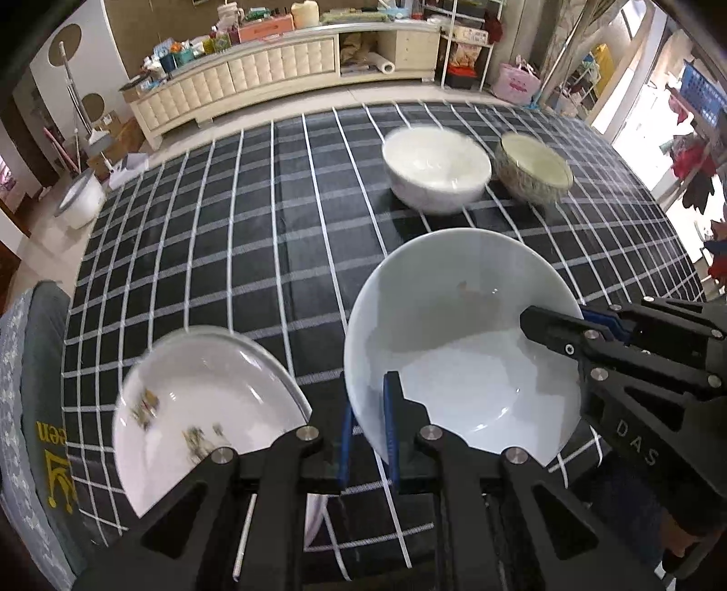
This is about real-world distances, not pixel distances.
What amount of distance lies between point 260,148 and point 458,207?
0.28 meters

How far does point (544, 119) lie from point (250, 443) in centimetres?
72.2

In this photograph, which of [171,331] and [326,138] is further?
[326,138]

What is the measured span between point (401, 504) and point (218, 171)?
432mm

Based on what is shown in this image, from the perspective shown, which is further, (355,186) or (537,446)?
(355,186)

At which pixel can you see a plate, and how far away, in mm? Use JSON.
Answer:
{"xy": [199, 408], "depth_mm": 175}

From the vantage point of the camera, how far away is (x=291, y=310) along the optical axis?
234 millimetres

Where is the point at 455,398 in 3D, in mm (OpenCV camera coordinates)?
(45, 48, 134)

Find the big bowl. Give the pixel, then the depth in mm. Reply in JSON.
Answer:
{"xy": [459, 337], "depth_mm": 142}

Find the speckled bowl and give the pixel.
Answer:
(534, 175)

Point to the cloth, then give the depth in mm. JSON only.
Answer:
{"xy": [255, 255], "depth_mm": 257}

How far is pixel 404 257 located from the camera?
124 mm

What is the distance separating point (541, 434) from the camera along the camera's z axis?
0.11 m

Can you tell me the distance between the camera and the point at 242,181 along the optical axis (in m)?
0.30

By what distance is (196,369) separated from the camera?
0.18 m

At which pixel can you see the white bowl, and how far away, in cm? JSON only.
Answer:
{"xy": [436, 177], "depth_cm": 29.4}

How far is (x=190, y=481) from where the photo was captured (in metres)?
0.05

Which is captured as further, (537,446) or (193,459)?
(193,459)

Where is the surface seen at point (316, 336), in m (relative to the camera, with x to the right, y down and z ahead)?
(-0.042, 0.026, 0.225)

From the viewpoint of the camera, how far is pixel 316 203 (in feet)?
0.93

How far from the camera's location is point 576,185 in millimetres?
321

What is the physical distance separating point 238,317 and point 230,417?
0.09 m
